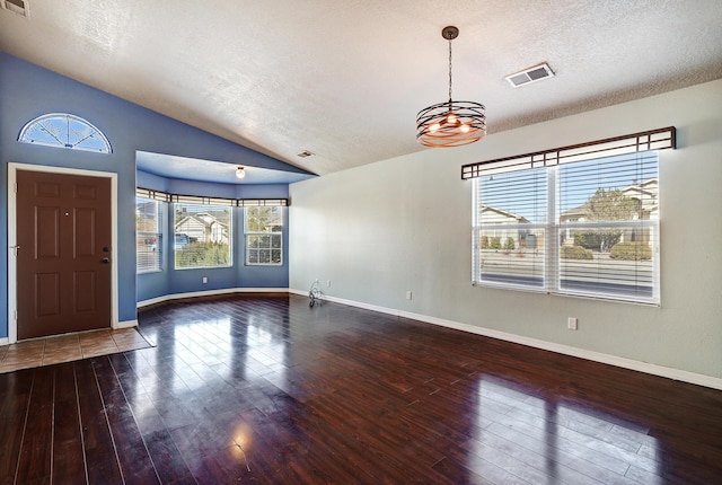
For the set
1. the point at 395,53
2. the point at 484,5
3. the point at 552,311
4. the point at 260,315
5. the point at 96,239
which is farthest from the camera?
the point at 260,315

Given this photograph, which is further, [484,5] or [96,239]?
[96,239]

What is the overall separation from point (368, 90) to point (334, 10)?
1.14 m

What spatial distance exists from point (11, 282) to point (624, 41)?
666cm

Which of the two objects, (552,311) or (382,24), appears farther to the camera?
(552,311)

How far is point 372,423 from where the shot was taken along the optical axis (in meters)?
2.38

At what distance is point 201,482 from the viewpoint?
178cm

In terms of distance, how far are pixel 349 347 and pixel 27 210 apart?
424 cm

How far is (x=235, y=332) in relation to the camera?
4.60 m

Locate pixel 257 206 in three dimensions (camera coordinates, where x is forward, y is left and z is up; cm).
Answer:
(791, 235, 81)

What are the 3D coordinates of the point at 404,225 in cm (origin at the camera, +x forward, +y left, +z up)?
(547, -68, 28)

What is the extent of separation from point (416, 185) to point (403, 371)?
115 inches

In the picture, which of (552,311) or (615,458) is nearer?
(615,458)

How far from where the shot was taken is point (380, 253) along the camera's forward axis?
5.86 meters

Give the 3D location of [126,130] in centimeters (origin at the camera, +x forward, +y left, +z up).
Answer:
(485, 327, 157)

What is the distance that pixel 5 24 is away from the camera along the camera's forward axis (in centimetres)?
356

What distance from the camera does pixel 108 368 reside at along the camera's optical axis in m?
3.36

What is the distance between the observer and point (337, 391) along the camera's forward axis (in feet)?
9.37

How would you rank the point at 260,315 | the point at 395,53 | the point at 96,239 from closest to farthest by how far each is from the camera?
the point at 395,53
the point at 96,239
the point at 260,315

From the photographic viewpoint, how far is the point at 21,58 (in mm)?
4137

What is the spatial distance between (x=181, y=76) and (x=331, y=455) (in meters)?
4.28

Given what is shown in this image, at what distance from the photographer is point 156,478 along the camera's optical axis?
71.4 inches

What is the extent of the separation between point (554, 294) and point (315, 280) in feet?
14.9
